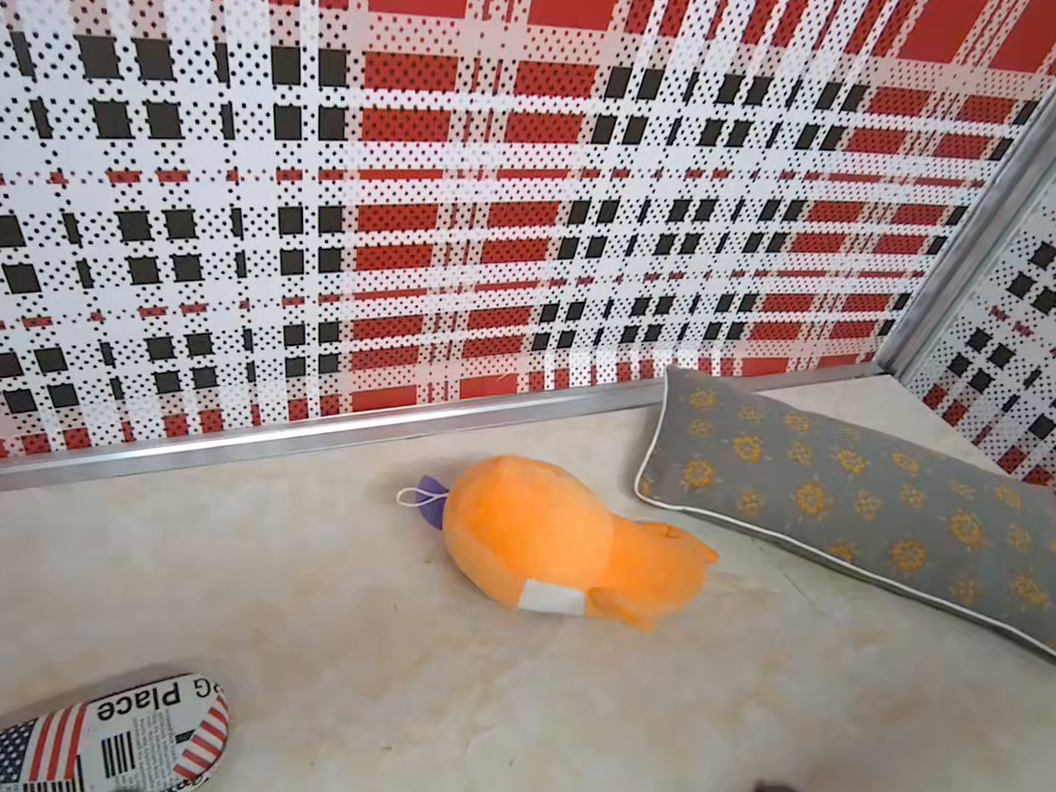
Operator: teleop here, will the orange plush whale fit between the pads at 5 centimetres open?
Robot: Nope.
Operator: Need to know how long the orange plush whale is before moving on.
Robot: 18.2 centimetres.
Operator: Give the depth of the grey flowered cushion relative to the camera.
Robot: 52.3 centimetres.
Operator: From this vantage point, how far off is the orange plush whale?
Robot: 41.2 centimetres.
